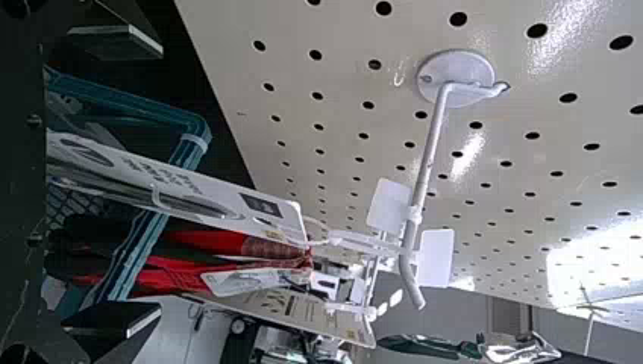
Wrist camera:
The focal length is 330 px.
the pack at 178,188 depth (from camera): 0.114 metres
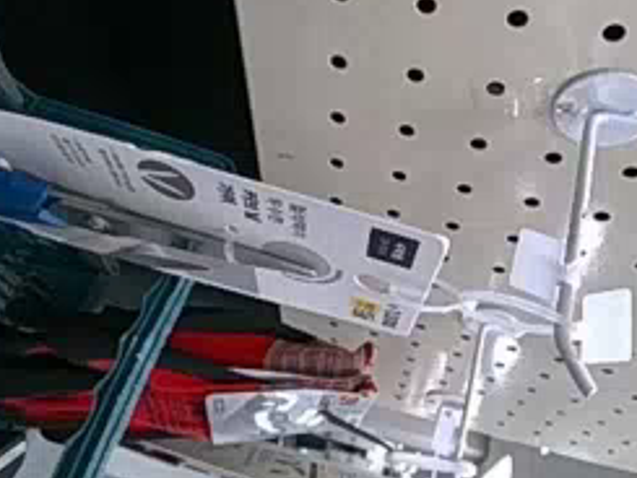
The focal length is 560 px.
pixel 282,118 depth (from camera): 0.243 metres
